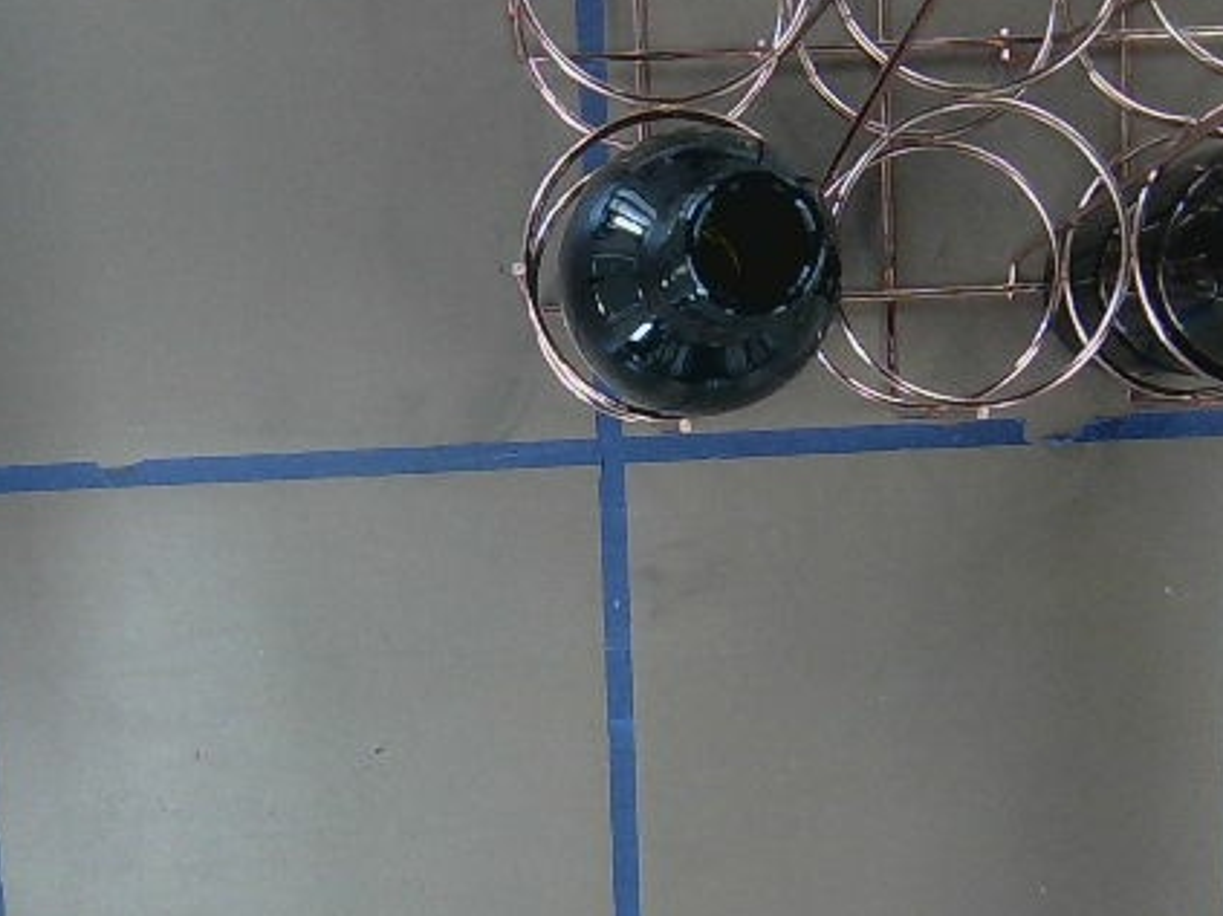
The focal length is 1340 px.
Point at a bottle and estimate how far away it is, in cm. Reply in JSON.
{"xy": [698, 249], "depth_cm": 23.8}
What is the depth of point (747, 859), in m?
0.51
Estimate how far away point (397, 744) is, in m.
0.51
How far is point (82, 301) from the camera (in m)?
0.49
